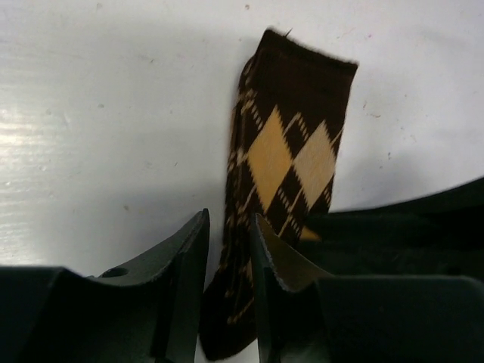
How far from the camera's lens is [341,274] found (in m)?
0.159

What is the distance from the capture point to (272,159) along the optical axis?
16.6 centimetres

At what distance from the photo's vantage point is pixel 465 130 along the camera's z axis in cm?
33.9

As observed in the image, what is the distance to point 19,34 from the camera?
0.125 meters

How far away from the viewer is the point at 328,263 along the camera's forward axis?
0.163 m

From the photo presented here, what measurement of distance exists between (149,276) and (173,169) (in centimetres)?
9.6

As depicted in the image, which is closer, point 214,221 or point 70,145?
point 70,145

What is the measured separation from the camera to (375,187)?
0.250m

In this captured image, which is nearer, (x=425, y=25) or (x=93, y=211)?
(x=93, y=211)

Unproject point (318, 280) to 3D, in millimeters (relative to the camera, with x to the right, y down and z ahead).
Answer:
(9, 11, 34)

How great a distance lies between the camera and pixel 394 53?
26.7cm

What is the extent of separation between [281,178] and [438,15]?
11.46 inches

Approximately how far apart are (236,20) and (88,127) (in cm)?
11.0

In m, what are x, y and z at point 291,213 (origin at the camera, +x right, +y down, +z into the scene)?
(0.030, 0.018, 0.178)

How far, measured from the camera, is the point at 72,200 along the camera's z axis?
13.5 centimetres

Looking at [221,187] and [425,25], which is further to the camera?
[425,25]

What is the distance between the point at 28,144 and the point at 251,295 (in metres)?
0.128
